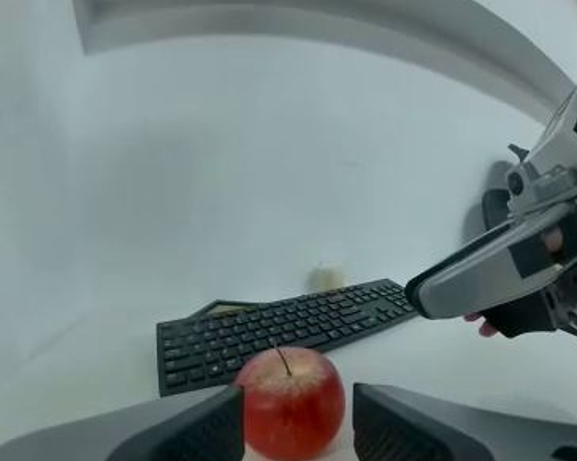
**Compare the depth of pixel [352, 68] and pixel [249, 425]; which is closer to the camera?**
Pretty sure it's pixel [249, 425].

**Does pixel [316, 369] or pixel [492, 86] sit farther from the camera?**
That's pixel [492, 86].

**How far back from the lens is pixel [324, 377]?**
Approximately 13.4 cm.

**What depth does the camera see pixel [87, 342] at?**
I'd say 29.2 cm.

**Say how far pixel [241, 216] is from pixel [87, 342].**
Looks like 35.0 cm.

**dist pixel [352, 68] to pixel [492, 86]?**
Roughly 51.3 cm.

